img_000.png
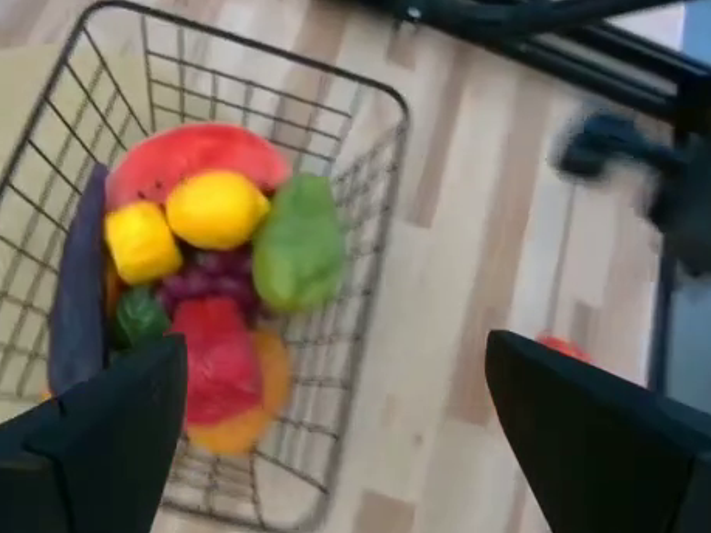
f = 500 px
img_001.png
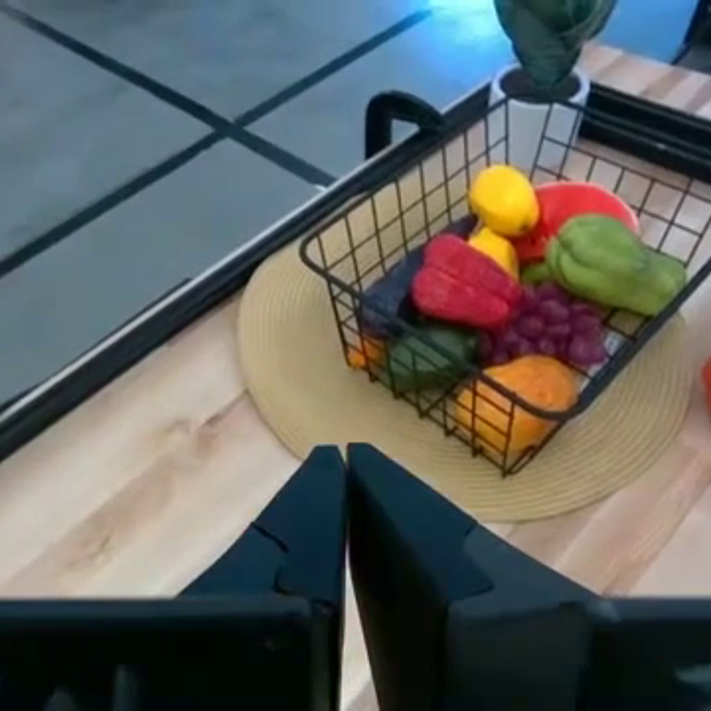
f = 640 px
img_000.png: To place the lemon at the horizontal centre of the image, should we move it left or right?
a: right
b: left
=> a
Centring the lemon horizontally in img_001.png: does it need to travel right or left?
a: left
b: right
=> a
